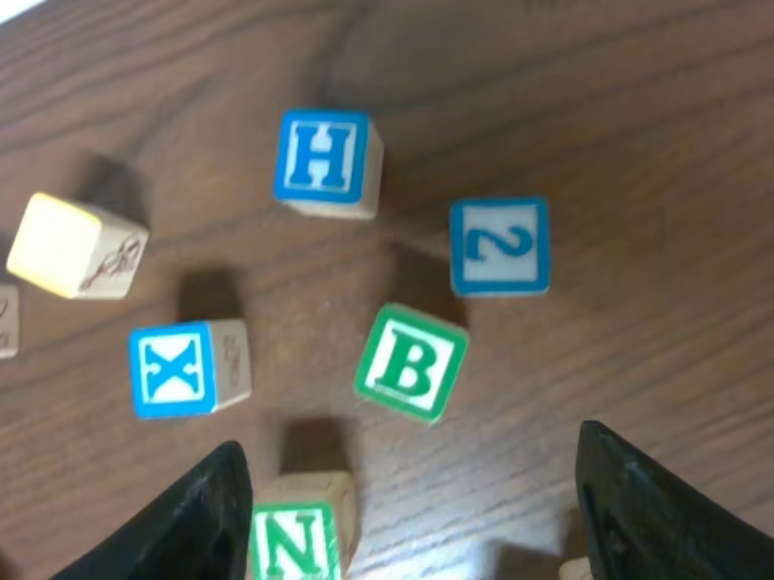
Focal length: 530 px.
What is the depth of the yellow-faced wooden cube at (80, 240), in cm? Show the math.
Physical span ≈ 3.4 cm
Edge pixels: (60, 296), (93, 206)
Span in the image = sqrt((93 - 60)^2 + (296 - 206)^2) = 96 px
Depth = focal length * physical span / span in the image = 530 * 3.4 / 96 = 18.8 cm
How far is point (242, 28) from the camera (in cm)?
21.2
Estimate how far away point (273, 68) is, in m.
0.209
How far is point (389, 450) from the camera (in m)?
0.198
